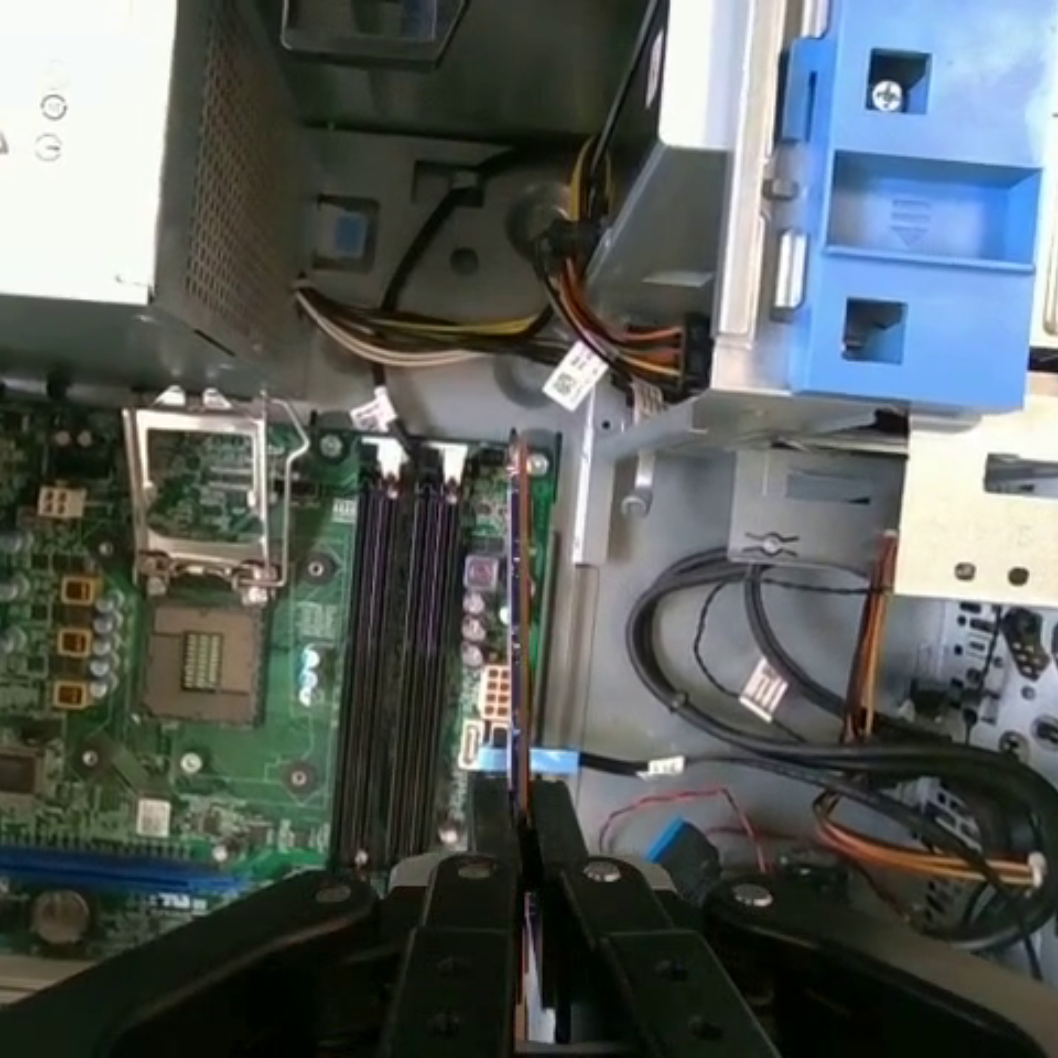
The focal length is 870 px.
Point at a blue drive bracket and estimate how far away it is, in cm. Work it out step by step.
Position in the image: (915, 109)
Edge pixels: (797, 184), (1038, 209)
Size in pixels = √((1038 - 797)² + (209 - 184)²) = 242 px
Physical size ≈ 4.1 cm
Depth = focal length × physical size / size in pixels = 870 × 4.1 / 242 = 14.7 cm
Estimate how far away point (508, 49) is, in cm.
23.3
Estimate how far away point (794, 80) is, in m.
0.157
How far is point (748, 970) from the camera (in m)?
0.103
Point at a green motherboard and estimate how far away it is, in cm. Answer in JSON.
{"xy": [133, 737], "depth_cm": 31.1}
